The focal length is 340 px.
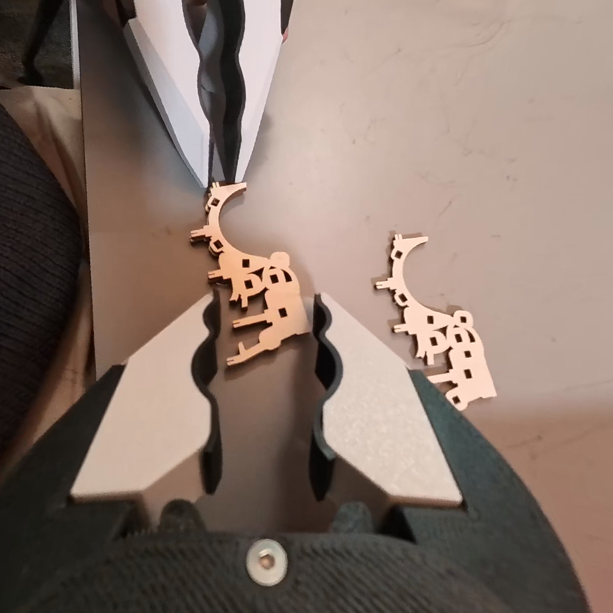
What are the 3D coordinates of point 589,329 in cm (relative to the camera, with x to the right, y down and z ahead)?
(13.4, 1.2, 18.1)

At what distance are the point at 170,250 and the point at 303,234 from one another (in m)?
0.07

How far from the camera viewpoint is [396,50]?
22.2cm

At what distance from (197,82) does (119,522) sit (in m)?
0.16

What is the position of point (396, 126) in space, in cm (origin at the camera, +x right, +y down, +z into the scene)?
(4.8, -9.9, 20.4)

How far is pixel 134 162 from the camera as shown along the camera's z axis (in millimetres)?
169

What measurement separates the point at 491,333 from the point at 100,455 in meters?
0.17

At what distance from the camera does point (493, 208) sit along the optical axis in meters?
0.20

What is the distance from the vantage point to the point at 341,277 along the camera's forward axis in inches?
6.63

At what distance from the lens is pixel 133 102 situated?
0.18 m

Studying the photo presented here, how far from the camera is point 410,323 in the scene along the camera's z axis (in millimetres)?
164

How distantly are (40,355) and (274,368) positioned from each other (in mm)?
144

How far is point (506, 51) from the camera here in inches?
9.30

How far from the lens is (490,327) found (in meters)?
0.17

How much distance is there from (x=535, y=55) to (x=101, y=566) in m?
0.32

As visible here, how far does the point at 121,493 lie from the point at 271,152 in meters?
0.17

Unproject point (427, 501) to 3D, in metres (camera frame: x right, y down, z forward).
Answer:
(0.021, 0.035, 0.063)

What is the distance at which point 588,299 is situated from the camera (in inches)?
7.34
